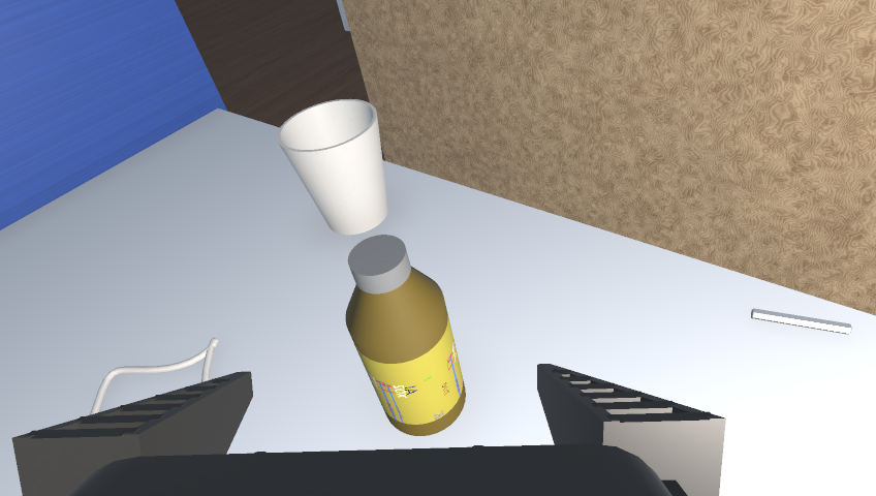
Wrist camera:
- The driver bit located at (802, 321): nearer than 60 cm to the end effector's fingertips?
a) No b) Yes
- b
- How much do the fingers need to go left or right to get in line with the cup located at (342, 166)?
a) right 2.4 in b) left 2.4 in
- b
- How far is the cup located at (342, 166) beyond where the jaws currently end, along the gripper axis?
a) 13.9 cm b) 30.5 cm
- b
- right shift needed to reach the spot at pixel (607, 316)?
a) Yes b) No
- a
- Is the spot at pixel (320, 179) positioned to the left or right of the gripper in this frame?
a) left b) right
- a
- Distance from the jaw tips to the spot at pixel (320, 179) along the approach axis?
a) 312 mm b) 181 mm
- a
